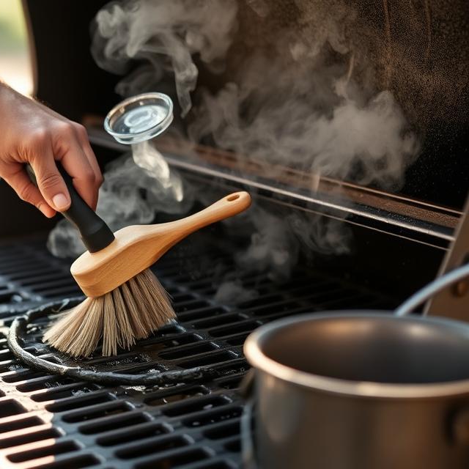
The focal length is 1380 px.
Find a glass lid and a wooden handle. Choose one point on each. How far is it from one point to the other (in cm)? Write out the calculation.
Glass lid: at (139, 118), depth ≈ 151.8 cm
Wooden handle: at (146, 246), depth ≈ 143.5 cm
Difference across the image ≈ 14.0 cm
Depth difference = 151.8 - 143.5 = 8.3 cm
Total distance = √(difference across the image² + depth difference²) = √(14.0² + 8.3²) = 16.3 cm
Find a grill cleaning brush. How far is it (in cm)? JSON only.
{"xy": [123, 277], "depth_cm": 143.9}
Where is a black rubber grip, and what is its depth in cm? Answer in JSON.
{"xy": [84, 218], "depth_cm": 143.2}
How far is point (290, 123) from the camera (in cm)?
158.6
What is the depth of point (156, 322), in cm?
146.9
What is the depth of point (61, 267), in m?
1.728
